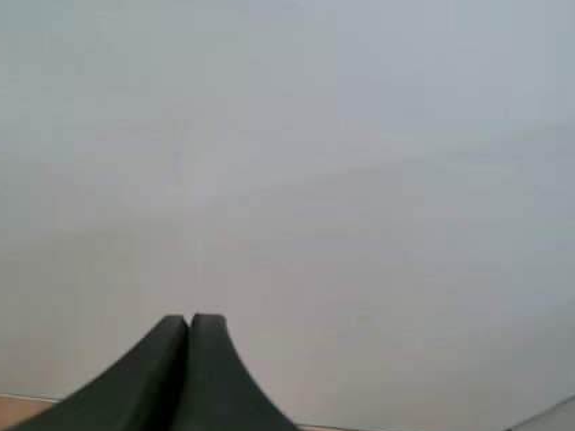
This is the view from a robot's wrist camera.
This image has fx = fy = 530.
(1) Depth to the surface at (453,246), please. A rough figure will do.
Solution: 33 cm.
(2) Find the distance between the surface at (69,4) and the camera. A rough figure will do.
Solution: 18 cm.
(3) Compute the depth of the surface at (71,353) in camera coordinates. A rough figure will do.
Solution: 42 cm.
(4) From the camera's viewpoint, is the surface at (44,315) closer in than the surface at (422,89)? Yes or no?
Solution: No.
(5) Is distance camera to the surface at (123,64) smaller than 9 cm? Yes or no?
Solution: No.
